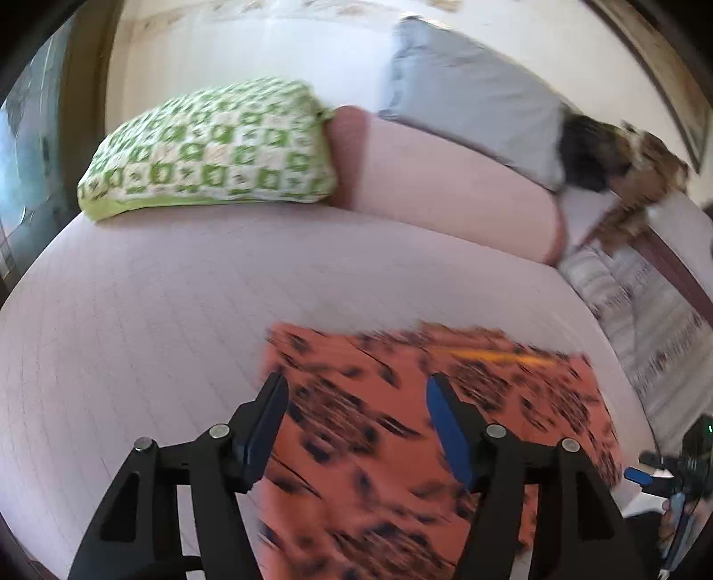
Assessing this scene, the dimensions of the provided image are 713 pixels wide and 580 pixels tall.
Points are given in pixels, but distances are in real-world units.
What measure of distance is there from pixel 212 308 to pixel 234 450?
29.0cm

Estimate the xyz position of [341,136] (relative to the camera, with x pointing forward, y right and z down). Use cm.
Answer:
(56.3, -3.3, -40.2)

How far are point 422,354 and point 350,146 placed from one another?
50.4cm

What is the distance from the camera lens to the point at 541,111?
530 mm

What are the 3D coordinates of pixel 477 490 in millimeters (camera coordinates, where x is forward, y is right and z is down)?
(61, 36, 55)

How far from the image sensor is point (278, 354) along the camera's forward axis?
0.241m

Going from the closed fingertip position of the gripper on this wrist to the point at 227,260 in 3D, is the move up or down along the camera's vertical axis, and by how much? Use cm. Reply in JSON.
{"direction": "up", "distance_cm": 10.2}

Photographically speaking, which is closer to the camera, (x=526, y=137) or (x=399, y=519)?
(x=399, y=519)

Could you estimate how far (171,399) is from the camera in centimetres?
22.3

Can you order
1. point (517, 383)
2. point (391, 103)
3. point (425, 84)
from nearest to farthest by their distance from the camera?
1. point (517, 383)
2. point (425, 84)
3. point (391, 103)

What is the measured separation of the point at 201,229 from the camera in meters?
0.411

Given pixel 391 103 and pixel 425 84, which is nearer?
pixel 425 84

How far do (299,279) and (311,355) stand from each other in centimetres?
17.1

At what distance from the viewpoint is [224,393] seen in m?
0.250

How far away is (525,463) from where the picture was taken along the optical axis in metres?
0.060

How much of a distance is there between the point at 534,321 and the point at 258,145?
0.653 metres

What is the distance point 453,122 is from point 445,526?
825 mm

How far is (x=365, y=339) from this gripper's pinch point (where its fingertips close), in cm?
16.1

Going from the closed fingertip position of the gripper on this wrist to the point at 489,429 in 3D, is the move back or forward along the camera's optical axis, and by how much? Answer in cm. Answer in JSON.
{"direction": "back", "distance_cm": 5.6}

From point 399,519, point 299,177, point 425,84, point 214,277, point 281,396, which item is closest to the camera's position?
point 281,396

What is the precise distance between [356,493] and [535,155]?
0.935 metres

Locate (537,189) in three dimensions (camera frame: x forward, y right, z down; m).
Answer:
(0.661, 0.571, -0.362)

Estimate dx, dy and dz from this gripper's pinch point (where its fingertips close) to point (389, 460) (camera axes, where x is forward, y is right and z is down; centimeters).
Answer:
(6.9, 2.9, 9.4)

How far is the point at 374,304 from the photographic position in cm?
40.2

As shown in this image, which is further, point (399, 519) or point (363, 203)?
point (363, 203)

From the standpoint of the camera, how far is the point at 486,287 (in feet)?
1.757

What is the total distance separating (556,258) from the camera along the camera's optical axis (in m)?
0.736
